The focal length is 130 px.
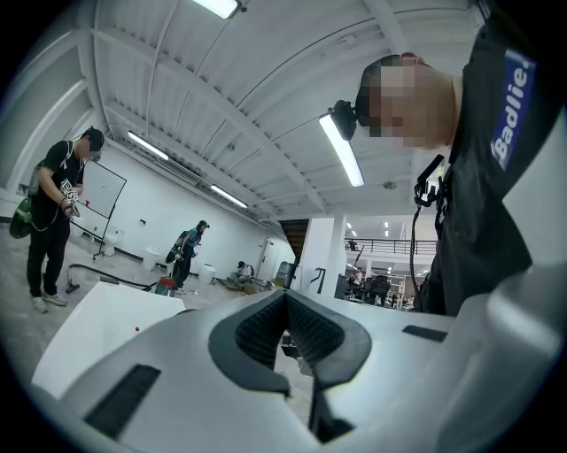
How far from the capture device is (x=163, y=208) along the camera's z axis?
3295mm

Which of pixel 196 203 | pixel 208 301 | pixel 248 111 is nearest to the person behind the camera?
pixel 248 111

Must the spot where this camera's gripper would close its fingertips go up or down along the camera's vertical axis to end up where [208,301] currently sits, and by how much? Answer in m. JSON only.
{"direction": "down", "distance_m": 1.623}

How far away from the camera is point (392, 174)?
1874mm

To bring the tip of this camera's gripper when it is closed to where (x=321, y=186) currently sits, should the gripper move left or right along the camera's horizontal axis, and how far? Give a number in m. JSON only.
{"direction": "right", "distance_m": 0.802}

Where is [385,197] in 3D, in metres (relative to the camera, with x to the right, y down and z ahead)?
(2.206, -0.617, 2.476)

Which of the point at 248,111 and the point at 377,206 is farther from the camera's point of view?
the point at 377,206

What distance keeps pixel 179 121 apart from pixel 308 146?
2.510 metres

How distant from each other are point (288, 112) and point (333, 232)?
2596 millimetres

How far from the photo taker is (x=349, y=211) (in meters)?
3.037

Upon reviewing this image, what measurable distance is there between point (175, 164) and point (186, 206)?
149.8 cm

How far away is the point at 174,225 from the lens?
355.5cm

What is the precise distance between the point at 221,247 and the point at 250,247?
127.5 cm

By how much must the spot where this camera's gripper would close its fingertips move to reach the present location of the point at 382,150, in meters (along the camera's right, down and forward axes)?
(1.434, -1.166, 1.450)

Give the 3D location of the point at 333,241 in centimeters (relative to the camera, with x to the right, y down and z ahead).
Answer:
(115.6, 35.7, 303.0)

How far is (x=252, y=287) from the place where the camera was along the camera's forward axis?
4143 mm

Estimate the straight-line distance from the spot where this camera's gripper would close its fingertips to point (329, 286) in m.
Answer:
3.053

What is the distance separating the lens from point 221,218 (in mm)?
4787

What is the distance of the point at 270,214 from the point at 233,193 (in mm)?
1510

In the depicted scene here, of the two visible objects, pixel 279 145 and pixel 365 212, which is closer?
pixel 279 145

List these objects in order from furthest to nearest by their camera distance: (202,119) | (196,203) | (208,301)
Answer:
1. (196,203)
2. (208,301)
3. (202,119)

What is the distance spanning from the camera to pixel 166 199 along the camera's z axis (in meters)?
3.345

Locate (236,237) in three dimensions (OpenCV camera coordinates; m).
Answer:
(-1.926, 0.472, 5.246)

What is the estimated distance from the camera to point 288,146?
2.046 meters

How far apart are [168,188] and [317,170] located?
173.48 inches

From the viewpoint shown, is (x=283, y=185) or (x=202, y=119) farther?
(x=283, y=185)

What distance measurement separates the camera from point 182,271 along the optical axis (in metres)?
2.486
